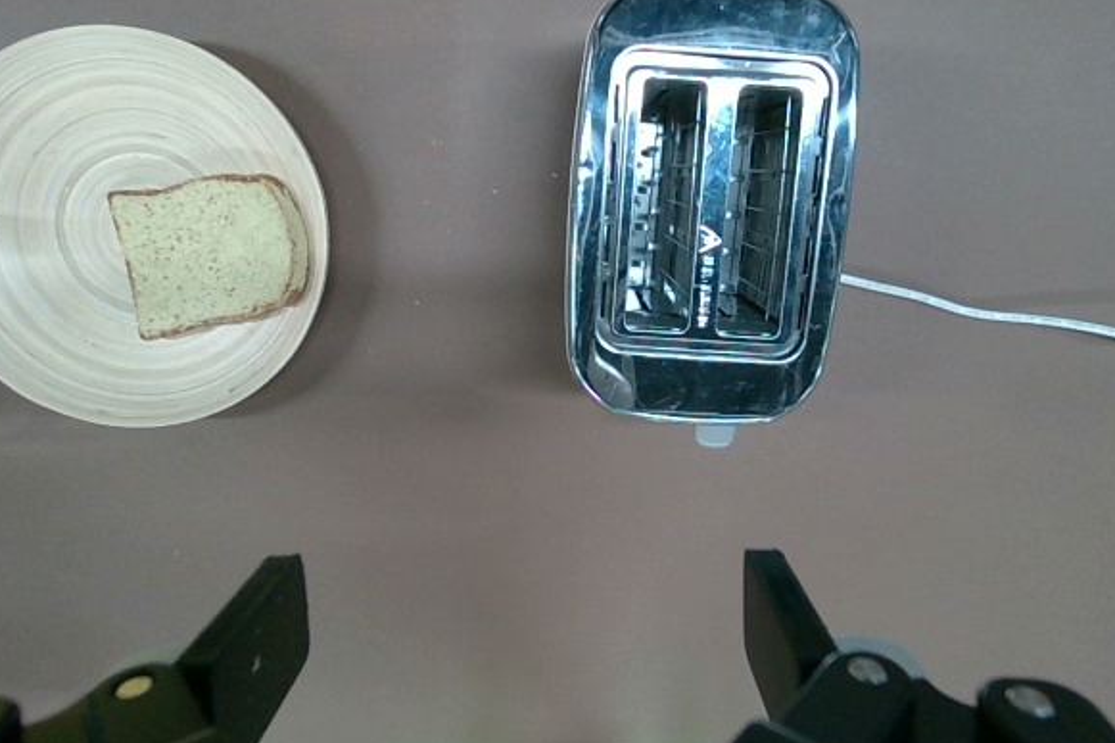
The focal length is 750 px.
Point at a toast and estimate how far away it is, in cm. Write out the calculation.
Pixel: (208, 256)
Opposite edges: (200, 179), (230, 322)
Size in the image = sqrt((230 - 200)^2 + (322 - 179)^2) = 146 px
Physical size ≈ 11.1 cm
Depth = focal length * physical size / size in the image = 750 * 11.1 / 146 = 57.0 cm
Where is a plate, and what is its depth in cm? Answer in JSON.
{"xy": [71, 352], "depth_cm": 58.7}
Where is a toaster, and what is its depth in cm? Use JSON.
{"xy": [714, 242], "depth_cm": 41.6}
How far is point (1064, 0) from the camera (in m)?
0.56
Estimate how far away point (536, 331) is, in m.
0.61
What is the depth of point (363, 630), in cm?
65.5
